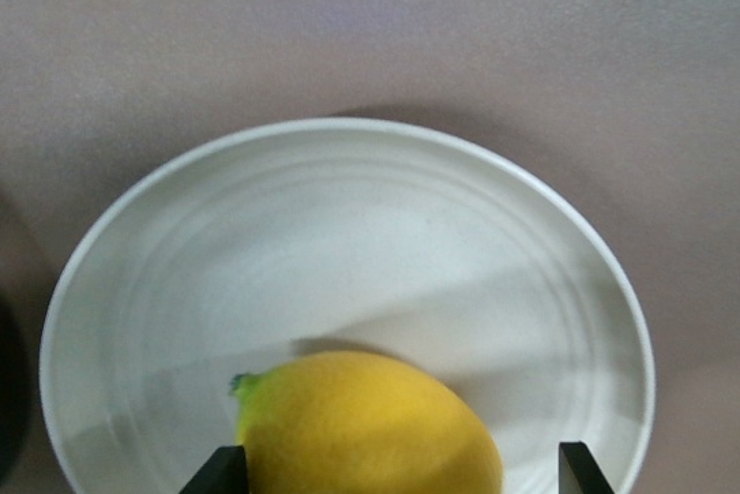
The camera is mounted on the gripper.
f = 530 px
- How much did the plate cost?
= I can't tell the plate's price from a photo.
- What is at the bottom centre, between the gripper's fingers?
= It's a yellow lemon with a greenish stem end.
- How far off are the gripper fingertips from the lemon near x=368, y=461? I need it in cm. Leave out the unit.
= 2.3
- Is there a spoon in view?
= No, there's no spoon.
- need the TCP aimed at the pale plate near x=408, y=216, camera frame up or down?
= up
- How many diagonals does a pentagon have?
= A pentagon has five diagonals.
